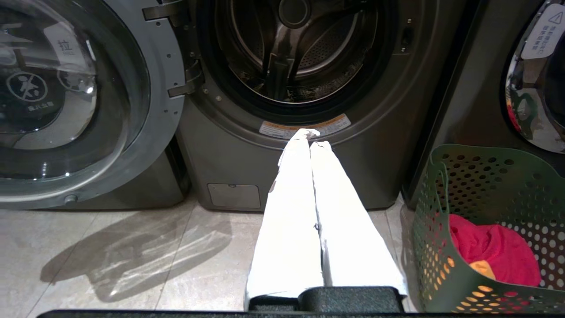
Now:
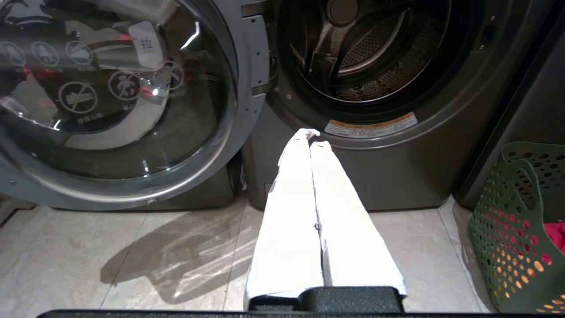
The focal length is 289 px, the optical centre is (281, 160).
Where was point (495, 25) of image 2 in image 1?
[412, 28]
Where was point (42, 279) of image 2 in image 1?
out of view
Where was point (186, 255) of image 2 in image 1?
[129, 254]
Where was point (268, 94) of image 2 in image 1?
[192, 96]
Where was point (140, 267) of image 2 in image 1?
[81, 266]
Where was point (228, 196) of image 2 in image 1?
[176, 196]
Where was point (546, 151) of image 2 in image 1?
[478, 154]
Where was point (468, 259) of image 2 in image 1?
[407, 261]
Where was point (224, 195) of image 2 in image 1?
[170, 195]
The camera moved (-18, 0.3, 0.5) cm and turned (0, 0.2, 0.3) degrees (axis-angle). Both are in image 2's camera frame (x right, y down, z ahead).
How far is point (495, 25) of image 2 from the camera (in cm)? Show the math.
In image 1: (412, 28)
Lens distortion: small
Without the rotation = (412, 28) rotated by (0, -0.2, -0.3) degrees = (410, 28)
Disparity in x = 410 − 495 = -85 px
Pixels from centre = 410 − 281 = 129 px
Depth = (focal length × move right − pixels from centre × move ahead) / disparity = (289 × (-18) − 129 × 0.5) / (-85) = (-5202 − 64.5) / (-85) = -5266.5 / (-85) = 62.0 cm
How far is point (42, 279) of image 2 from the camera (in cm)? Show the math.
In image 1: out of view, so can't triangulate
Estimated depth ≈ 83.7 cm
